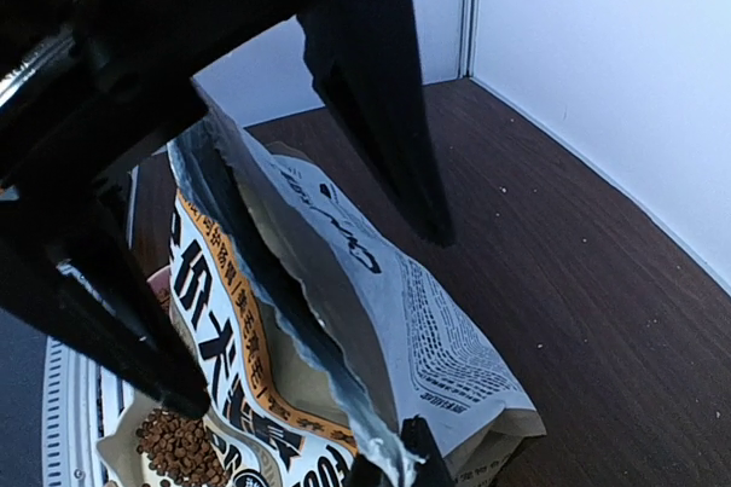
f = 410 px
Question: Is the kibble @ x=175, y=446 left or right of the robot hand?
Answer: Left, as far as I can tell.

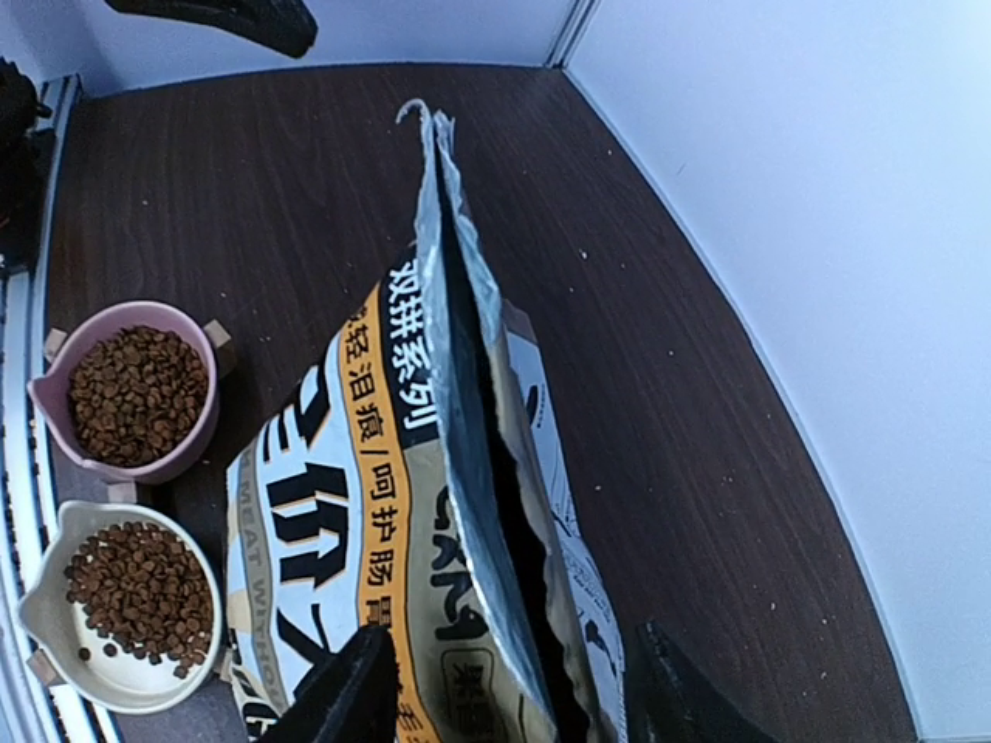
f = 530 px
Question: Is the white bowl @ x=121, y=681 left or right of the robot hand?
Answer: Left, as far as I can tell.

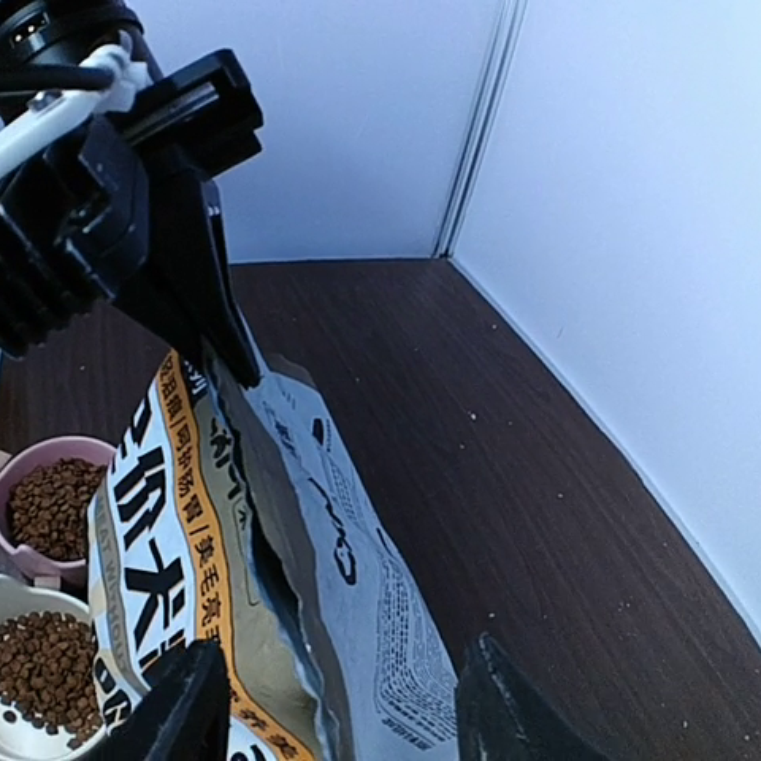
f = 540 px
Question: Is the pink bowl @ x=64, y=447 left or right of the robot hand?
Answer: Left, as far as I can tell.

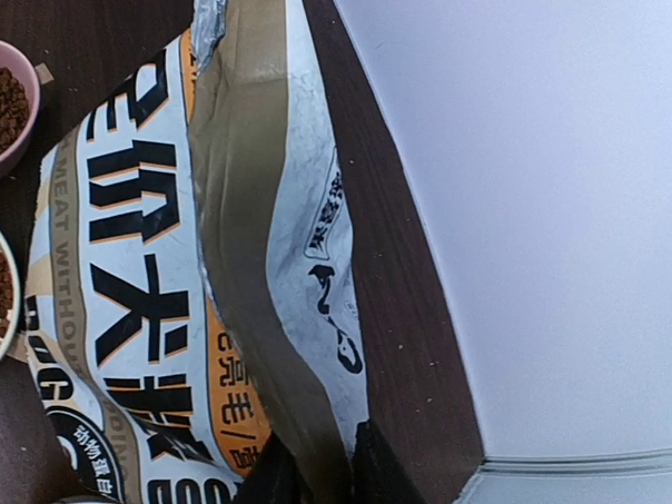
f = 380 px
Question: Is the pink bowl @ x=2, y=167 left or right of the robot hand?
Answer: Left, as far as I can tell.

